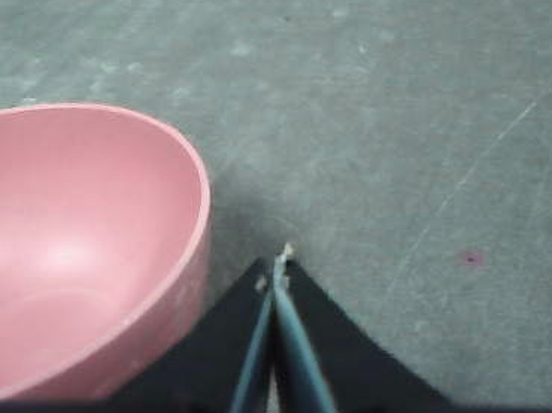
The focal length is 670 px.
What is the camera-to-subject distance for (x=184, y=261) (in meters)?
0.181

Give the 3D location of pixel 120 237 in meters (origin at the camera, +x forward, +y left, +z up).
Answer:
(0.279, 0.064, -0.013)

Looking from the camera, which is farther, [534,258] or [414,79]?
[414,79]

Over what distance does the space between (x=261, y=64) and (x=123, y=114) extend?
0.199m

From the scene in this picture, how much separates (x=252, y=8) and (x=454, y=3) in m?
0.155

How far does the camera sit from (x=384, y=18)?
0.486 meters

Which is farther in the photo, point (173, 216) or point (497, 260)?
point (497, 260)

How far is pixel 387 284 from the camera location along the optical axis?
289mm

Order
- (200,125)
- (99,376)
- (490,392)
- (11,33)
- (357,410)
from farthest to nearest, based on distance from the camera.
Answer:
(11,33) > (200,125) > (490,392) > (99,376) > (357,410)

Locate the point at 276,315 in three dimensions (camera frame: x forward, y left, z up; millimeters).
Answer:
(116, 0, -18)

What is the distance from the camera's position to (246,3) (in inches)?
20.78

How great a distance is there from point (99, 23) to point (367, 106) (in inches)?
9.76

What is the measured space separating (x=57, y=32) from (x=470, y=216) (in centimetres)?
35.8

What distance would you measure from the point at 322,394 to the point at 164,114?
0.341 meters

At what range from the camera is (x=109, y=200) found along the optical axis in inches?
10.99

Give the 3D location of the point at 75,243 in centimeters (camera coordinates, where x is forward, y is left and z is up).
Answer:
(28.7, 8.5, -1.6)

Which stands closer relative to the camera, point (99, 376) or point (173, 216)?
point (99, 376)

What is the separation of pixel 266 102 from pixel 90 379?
10.75 inches

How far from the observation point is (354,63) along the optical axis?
0.437 m

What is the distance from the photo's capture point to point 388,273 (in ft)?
0.962

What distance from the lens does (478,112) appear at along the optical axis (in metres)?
0.381

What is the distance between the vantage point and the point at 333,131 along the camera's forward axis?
0.378 metres

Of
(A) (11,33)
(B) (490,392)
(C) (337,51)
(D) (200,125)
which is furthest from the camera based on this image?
(A) (11,33)
